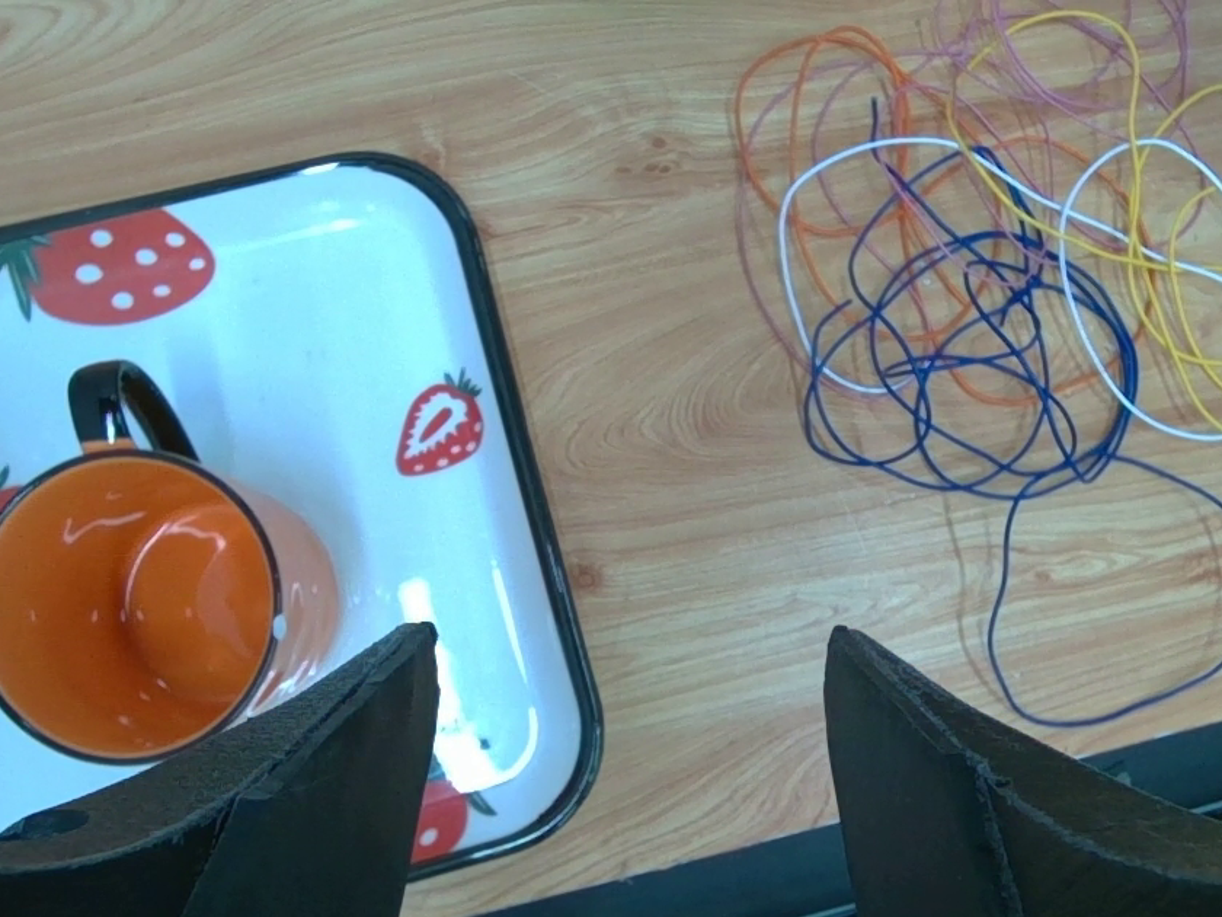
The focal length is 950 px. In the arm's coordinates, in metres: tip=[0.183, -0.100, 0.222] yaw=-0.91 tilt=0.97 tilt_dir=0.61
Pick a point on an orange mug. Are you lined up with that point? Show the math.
Orange mug: pixel (153, 584)
Going straight down, the gripper lands at: (592, 634)
Gap right in the image ≈ -0.160 m
Gap up in the image ≈ 0.016 m
Image right, in the arm's axes = (cos(yaw), sin(yaw)) = (cos(-0.91), sin(-0.91)) = (0.614, -0.790)
Image up, in the arm's axes = (-sin(yaw), cos(yaw)) = (0.790, 0.614)
Move = gap right * image right + gap up * image up = -0.160 * (0.614, -0.790) + 0.016 * (0.790, 0.614) = (-0.086, 0.136) m
Goal = tip + move = (0.183, -0.100) + (-0.086, 0.136) = (0.097, 0.036) m
Length of the move = sqrt((-0.086)^2 + 0.136^2) = 0.161 m
Lined up (within 0.02 m)? 0.161 >= 0.02, so no
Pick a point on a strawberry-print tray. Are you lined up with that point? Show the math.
Strawberry-print tray: pixel (290, 288)
Going straight down, the gripper lands at: (592, 634)
Gap right in the image ≈ -0.117 m
Gap up in the image ≈ 0.129 m
Image right, in the arm's axes = (cos(yaw), sin(yaw)) = (cos(-0.91), sin(-0.91)) = (0.614, -0.790)
Image up, in the arm's axes = (-sin(yaw), cos(yaw)) = (0.790, 0.614)
Move = gap right * image right + gap up * image up = -0.117 * (0.614, -0.790) + 0.129 * (0.790, 0.614) = (0.030, 0.172) m
Goal = tip + move = (0.183, -0.100) + (0.030, 0.172) = (0.213, 0.072) m
Length of the move = sqrt(0.030^2 + 0.172^2) = 0.175 m
Lined up (within 0.02 m)? 0.175 >= 0.02, so no
